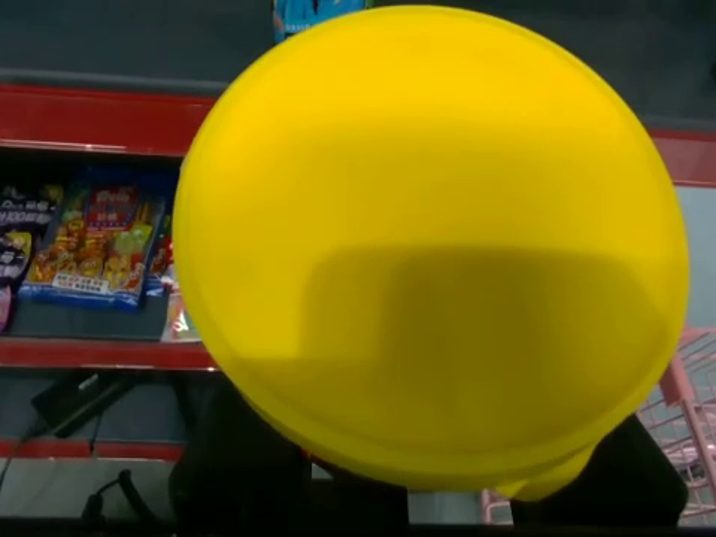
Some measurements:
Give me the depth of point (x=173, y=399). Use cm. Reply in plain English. The depth of point (x=173, y=399) is 103.3 cm.
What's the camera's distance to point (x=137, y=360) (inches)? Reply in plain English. From the lens, point (x=137, y=360) is about 27.1 in away.
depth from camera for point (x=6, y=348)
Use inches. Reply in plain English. The camera is separated from point (x=6, y=348) by 26.5 in.
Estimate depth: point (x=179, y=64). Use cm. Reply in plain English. The distance from the camera to point (x=179, y=64) is 34.5 cm.
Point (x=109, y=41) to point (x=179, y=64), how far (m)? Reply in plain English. The distance from point (x=109, y=41) to point (x=179, y=64) is 0.060 m.
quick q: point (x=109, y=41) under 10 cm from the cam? no
